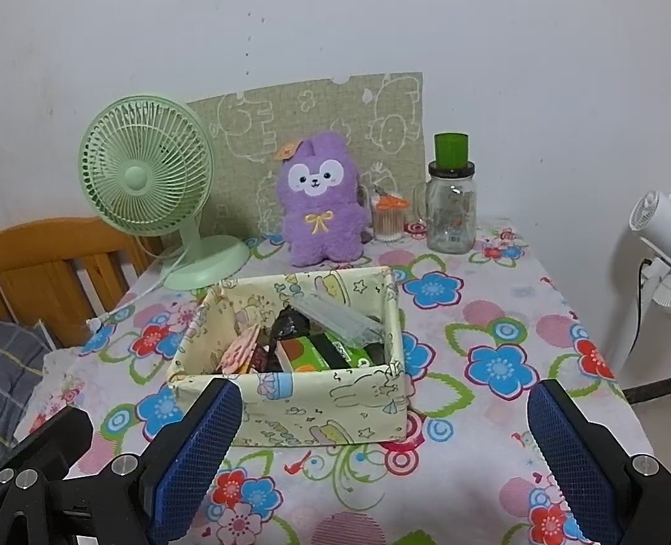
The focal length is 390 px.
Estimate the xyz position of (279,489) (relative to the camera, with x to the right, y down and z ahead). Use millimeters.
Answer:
(-53, 185, 295)

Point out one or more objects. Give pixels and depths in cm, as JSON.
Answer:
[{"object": "table", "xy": [513, 299], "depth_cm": 47.8}]

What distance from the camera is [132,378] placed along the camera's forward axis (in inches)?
17.43

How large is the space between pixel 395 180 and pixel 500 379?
1.436ft

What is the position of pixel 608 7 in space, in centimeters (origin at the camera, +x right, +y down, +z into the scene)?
(49.1, -51.0, 46.5)

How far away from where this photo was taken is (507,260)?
1.844 ft

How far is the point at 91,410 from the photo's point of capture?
0.396 m

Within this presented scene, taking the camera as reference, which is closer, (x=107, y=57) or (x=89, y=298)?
(x=107, y=57)

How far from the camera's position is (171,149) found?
1.564 ft

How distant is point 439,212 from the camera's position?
580 millimetres

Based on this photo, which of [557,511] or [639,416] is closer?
[557,511]

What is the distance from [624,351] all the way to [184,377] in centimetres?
109.4

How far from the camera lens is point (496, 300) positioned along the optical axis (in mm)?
480

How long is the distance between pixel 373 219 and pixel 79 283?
0.777 meters

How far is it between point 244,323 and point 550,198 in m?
0.614

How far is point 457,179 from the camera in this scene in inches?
21.24

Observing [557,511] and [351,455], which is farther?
[351,455]

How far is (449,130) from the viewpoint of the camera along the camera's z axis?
0.637 meters
